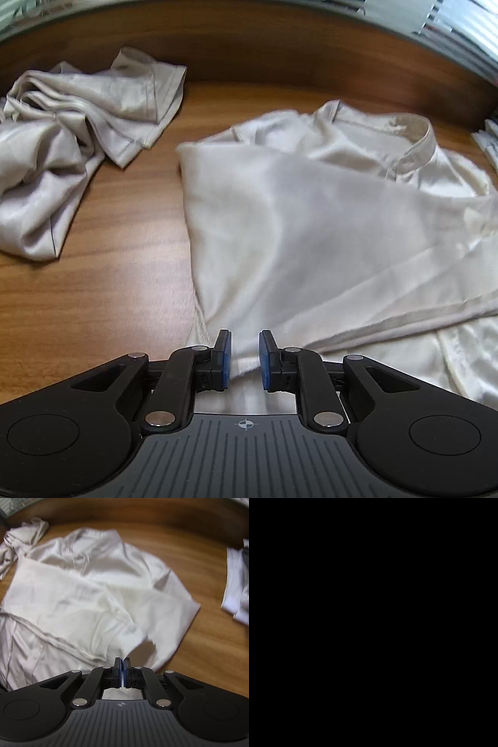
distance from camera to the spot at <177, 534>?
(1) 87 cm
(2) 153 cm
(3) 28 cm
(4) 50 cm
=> 3
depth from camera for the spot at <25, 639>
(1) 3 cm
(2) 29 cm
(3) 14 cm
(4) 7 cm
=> 2
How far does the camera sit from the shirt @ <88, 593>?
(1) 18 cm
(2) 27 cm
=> 2
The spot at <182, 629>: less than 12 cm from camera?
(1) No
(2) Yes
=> 1
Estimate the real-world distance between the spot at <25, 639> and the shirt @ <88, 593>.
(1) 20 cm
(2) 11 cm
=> 1
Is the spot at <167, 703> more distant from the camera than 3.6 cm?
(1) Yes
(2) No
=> 1
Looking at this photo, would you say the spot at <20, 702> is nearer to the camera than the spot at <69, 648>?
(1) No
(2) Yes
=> 2
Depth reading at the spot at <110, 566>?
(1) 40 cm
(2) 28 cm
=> 2
